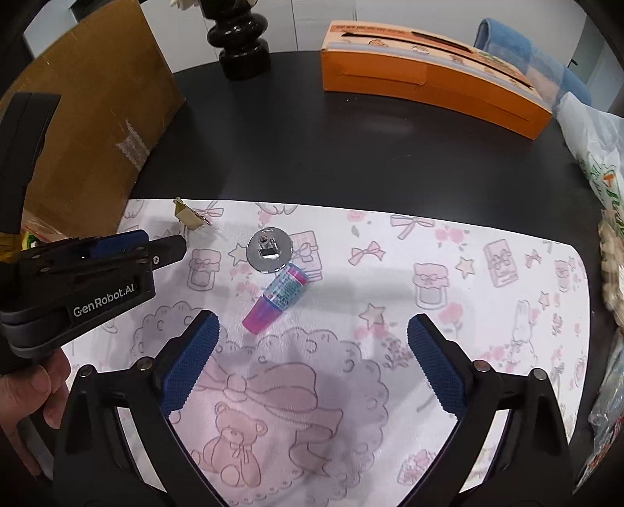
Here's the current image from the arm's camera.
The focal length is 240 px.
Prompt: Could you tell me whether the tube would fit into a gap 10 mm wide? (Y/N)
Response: N

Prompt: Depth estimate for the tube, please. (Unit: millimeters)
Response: 160 mm

